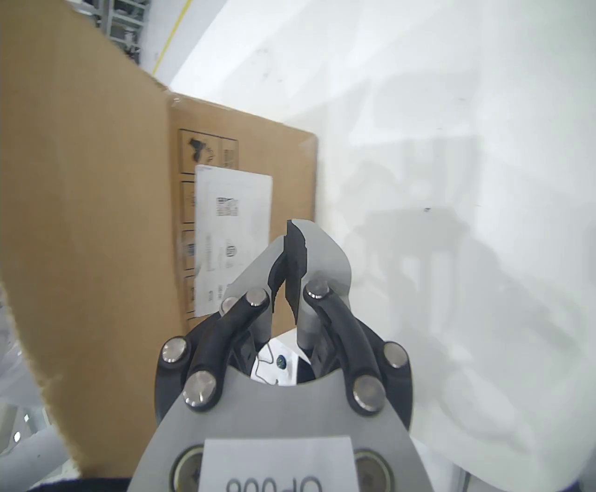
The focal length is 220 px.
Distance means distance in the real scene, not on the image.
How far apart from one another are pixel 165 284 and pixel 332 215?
17.4 centimetres

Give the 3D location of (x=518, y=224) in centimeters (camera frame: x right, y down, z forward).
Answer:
(14.6, -0.9, 13.1)

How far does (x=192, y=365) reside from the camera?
0.06 m

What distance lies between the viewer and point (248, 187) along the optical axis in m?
0.21

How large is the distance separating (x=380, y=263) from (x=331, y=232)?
6.6 cm

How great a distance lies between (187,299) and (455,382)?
229mm

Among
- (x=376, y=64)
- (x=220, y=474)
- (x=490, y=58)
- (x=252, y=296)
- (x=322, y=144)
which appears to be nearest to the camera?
(x=220, y=474)

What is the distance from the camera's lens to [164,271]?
164 mm

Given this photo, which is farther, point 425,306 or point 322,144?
point 322,144

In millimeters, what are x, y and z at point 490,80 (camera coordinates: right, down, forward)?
(133, -104, 133)

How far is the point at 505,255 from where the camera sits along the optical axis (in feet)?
0.45

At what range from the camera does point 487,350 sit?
0.15m

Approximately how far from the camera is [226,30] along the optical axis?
1.271ft

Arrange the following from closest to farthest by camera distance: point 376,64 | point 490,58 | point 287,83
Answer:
point 490,58 < point 376,64 < point 287,83

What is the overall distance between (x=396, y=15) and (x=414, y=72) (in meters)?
0.06

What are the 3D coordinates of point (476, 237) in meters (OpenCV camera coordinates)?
(0.132, 0.000, 0.151)

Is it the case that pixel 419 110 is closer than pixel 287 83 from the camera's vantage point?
Yes

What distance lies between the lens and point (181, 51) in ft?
7.59

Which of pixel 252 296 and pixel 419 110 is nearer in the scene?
pixel 252 296

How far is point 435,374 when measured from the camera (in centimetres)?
17.8

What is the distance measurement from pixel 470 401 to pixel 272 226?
223 millimetres

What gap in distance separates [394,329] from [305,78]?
0.954 feet

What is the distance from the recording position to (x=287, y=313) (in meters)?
0.26
